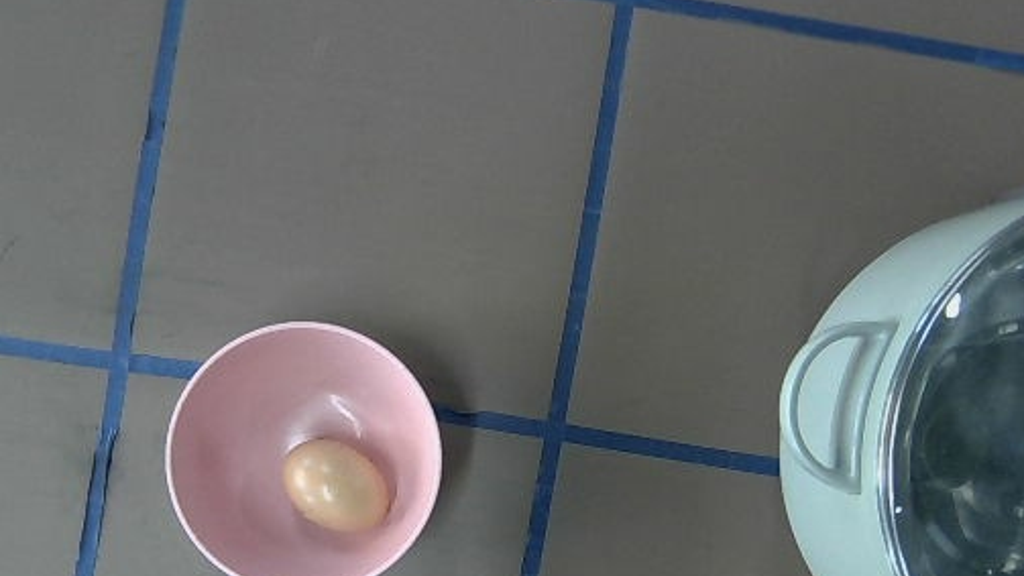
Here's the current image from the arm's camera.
estimated width of the egg @ 340,485: 58mm.
viewer distance to the egg @ 340,485: 478mm.
Euclidean distance the pot @ 839,513 to the egg @ 340,485: 237mm.
